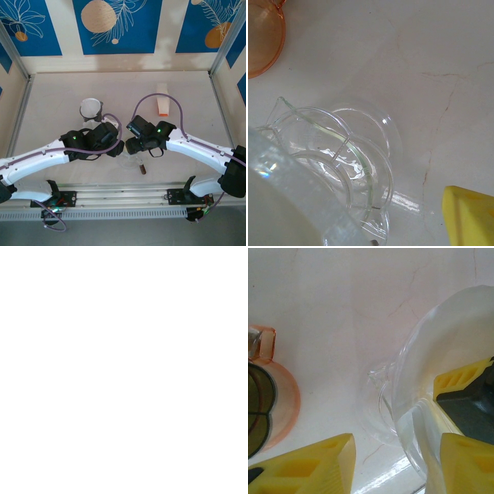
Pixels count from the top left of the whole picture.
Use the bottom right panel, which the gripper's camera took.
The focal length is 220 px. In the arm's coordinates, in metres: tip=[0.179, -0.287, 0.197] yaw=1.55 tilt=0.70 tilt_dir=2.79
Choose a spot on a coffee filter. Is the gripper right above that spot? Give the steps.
Coffee filter: pixel (482, 325)
Spot straight below the gripper: (358, 421)
Error right in the image ≈ 0.058 m
Error up in the image ≈ 0.064 m
Image right, in the arm's axes = (cos(yaw), sin(yaw)) = (cos(1.55), sin(1.55)) = (0.021, 1.000)
Image up, in the arm's axes = (-sin(yaw), cos(yaw)) = (-1.000, 0.021)
Move = error right * image right + error up * image up = 0.058 * (0.021, 1.000) + 0.064 * (-1.000, 0.021) = (-0.063, 0.059) m
Target = tip + move = (0.179, -0.287) + (-0.063, 0.059) = (0.116, -0.228) m
Length of the move = sqrt((-0.063)^2 + 0.059^2) = 0.086 m
Lined up (within 0.02 m)? 0.086 >= 0.02, so no
